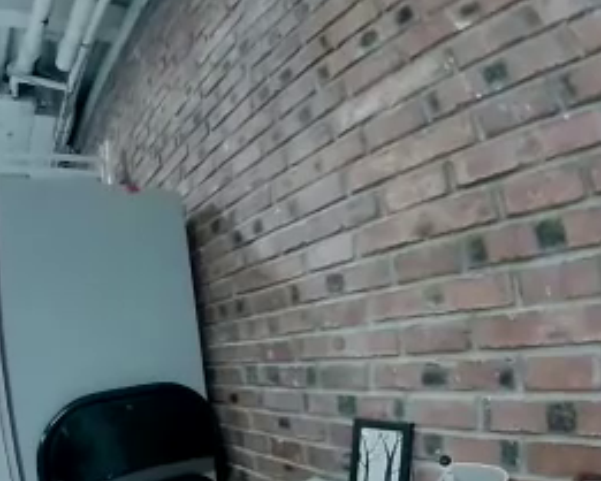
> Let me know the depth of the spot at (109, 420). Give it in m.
0.568m.
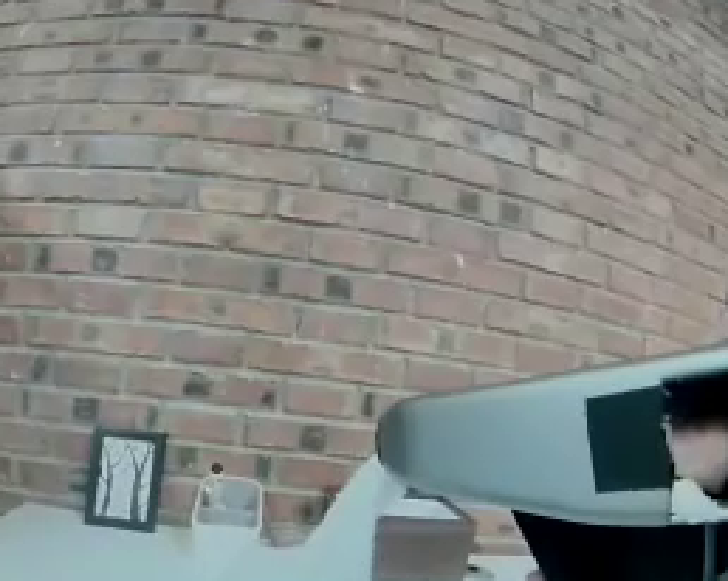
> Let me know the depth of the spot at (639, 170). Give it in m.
0.846m.
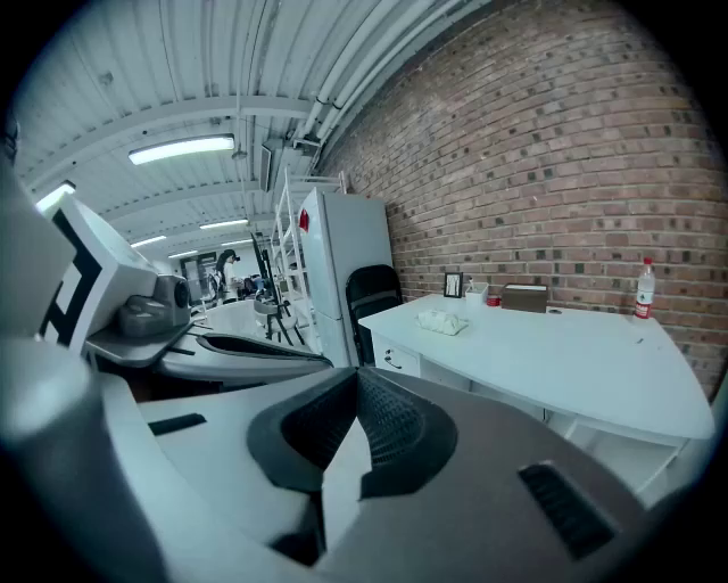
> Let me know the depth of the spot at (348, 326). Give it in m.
1.098m.
